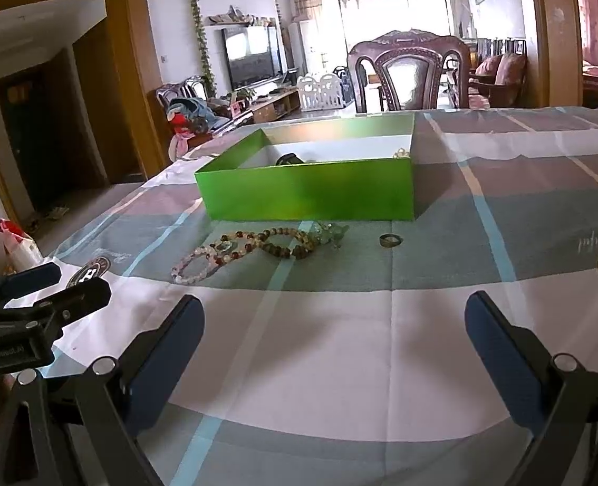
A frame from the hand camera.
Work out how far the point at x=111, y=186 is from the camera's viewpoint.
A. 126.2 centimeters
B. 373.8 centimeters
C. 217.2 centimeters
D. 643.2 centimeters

B. 373.8 centimeters

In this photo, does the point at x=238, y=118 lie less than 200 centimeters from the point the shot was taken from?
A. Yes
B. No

B. No

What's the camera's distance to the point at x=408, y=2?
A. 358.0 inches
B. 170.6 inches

B. 170.6 inches

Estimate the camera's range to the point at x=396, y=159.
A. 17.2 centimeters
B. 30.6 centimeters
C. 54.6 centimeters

B. 30.6 centimeters

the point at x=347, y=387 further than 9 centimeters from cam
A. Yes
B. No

A. Yes

